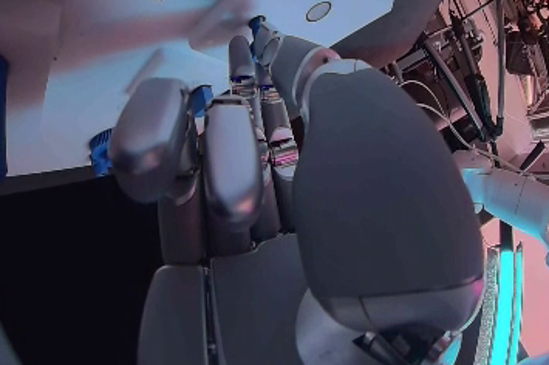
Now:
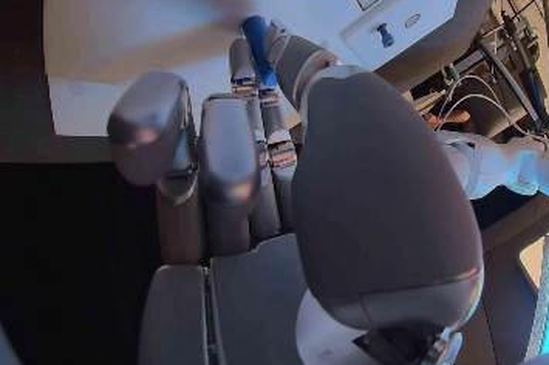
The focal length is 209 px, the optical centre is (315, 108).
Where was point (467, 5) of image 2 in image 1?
[411, 2]
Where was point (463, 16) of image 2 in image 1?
[405, 13]
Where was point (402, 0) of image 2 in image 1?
out of view
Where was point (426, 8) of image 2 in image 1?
out of view
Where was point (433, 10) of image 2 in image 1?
out of view
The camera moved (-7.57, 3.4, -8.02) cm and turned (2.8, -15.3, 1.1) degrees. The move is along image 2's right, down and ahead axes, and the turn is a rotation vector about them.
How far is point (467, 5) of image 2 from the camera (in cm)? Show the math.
Same point in image 1: (411, 2)
Lens distortion: too large to triangulate
Depth by eye ≈ 28.6 cm
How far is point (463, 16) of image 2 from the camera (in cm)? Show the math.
Same point in image 1: (405, 13)
Lens distortion: too large to triangulate
Depth by eye ≈ 32.0 cm
